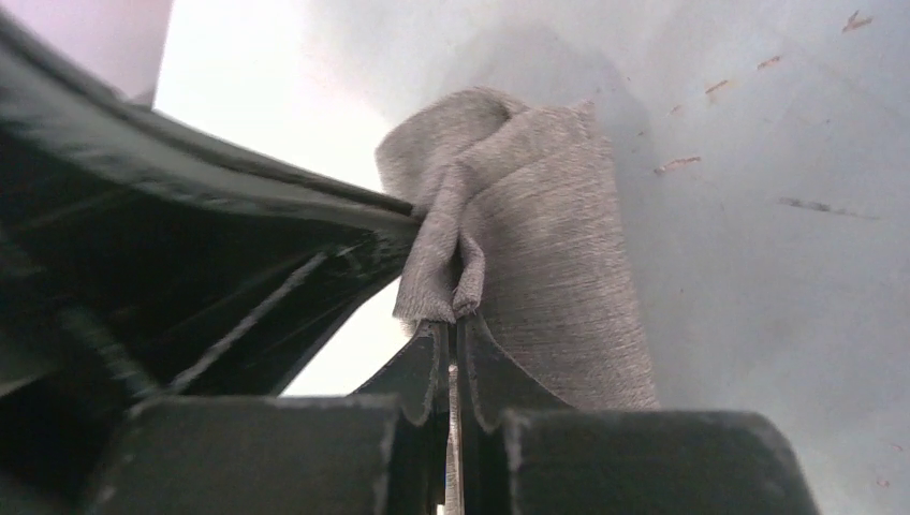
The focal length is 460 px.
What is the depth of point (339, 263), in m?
0.119
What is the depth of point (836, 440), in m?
0.102
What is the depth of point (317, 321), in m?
0.123
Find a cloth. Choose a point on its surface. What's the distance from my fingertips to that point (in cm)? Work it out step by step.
Where the fingertips would meet: pixel (453, 310), depth ≈ 14.9 cm
Cloth: pixel (497, 165), depth ≈ 12.2 cm
Forward = object depth − fingertip depth = 12.2 − 14.9 = -2.7 cm
Right of the fingertips ≈ 1.2 cm
Down from the fingertips ≈ -4.1 cm
Total distance = √(forward² + right² + down²) = √((-2.7)² + 1.2² + (-4.1)²) = 5.1 cm
